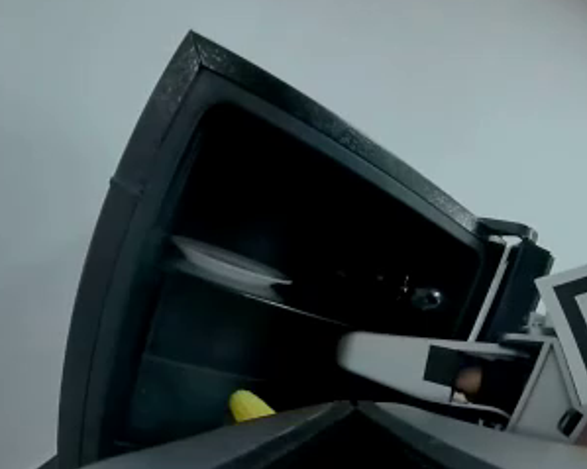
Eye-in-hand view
[request] Of the spot at pixel <177, 403> and the spot at pixel <476, 393>, which sits deeper in the scene?
[reply] The spot at pixel <177, 403>.
[request] Is the spot at pixel <470, 214> further away from the camera than the spot at pixel <112, 250>? Return a boolean.
[reply] True
[request] Find the depth of the spot at pixel <138, 10>. No need to be exact. Spell it out.
[reply] Fifty-one centimetres.
[request] Compute the norm of the vector from the spot at pixel <138, 10> to the spot at pixel <470, 214>. No need to be exact. Spell it out.
[reply] Seventy centimetres.
[request] Estimate the distance between the camera and the spot at pixel <163, 299>. No need to be exact. Spell it out.
[reply] Forty-nine centimetres.
[request] So how far away from us is the spot at pixel <189, 350> in this picture? No need to be exact. Spell it out.
[reply] Fifty-one centimetres.
